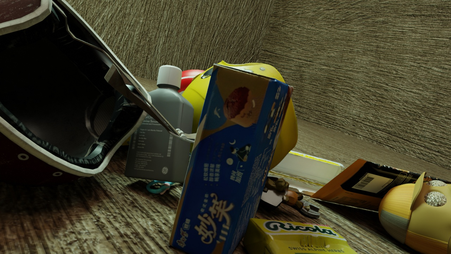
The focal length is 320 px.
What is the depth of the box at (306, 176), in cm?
70.4
